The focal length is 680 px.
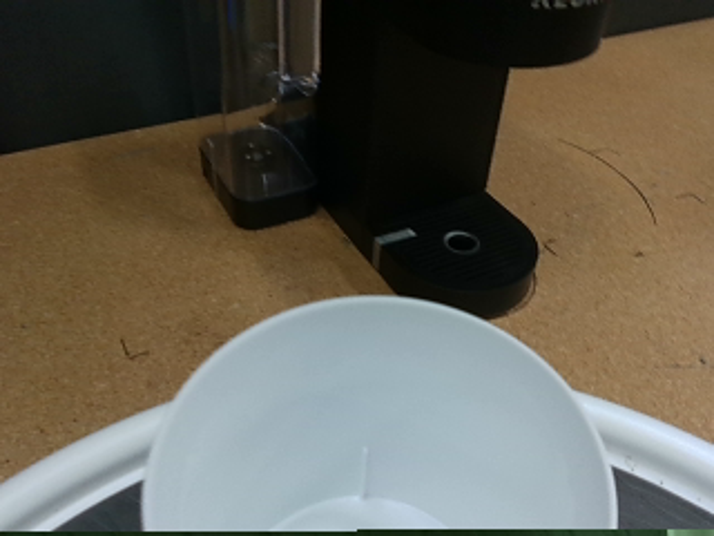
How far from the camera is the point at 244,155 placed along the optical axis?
53.2 centimetres

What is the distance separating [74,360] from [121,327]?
1.53 inches

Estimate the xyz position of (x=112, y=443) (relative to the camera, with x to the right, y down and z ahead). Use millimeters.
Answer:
(-69, 48, 186)

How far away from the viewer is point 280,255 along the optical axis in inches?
21.58

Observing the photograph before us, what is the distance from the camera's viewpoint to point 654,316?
51.3 centimetres

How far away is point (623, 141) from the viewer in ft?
2.35

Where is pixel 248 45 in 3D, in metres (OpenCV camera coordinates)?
(-0.082, -0.153, 0.473)

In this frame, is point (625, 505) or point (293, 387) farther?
point (625, 505)

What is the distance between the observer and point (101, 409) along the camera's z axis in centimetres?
42.4

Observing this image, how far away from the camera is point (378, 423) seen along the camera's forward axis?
155 mm

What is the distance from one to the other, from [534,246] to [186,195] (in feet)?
1.00

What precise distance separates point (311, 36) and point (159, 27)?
0.28 metres

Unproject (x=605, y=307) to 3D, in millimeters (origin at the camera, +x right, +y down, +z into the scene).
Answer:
(179, 30, 518)

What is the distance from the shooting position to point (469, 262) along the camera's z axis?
1.661 ft

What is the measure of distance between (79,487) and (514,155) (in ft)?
1.90

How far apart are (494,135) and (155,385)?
1.025 feet

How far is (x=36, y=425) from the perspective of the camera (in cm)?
41.3

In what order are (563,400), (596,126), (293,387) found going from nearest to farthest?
(563,400) < (293,387) < (596,126)

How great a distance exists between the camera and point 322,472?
0.536 ft

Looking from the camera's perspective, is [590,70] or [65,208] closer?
[65,208]

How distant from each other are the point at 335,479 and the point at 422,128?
1.216 ft

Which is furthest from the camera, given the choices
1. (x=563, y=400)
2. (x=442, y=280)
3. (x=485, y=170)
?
(x=485, y=170)

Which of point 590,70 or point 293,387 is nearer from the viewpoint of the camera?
point 293,387
